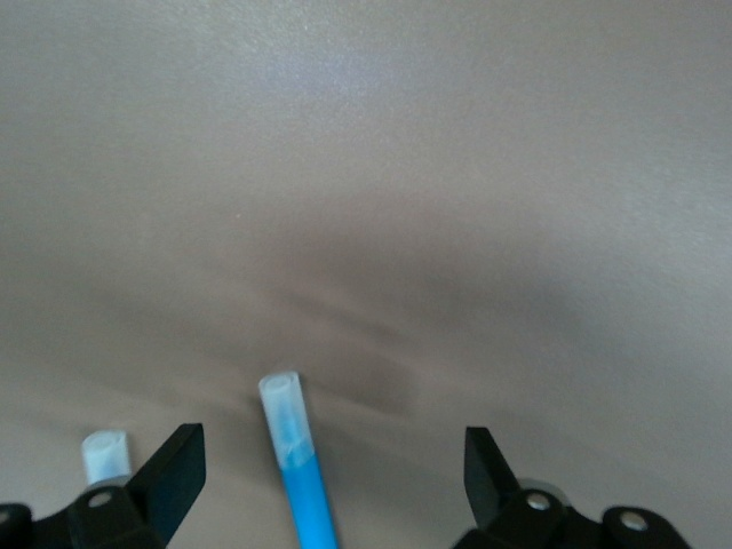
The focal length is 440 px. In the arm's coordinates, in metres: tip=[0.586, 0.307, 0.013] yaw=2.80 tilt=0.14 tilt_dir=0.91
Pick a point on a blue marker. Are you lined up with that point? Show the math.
Blue marker: pixel (280, 389)
Going straight down, the gripper lands at: (343, 412)
Gap right in the image ≈ -0.024 m
Gap up in the image ≈ 0.013 m
Image right, in the arm's axes = (cos(yaw), sin(yaw)) = (cos(2.80), sin(2.80)) = (-0.942, 0.335)
Image up, in the arm's axes = (-sin(yaw), cos(yaw)) = (-0.335, -0.942)
Move = gap right * image right + gap up * image up = -0.024 * (-0.942, 0.335) + 0.013 * (-0.335, -0.942) = (0.018, -0.020) m
Goal = tip + move = (0.586, 0.307) + (0.018, -0.020) = (0.604, 0.287) m
Distance to move = sqrt(0.018^2 + (-0.020)^2) = 0.027 m
Lined up (within 0.02 m)? 0.027 >= 0.02, so no
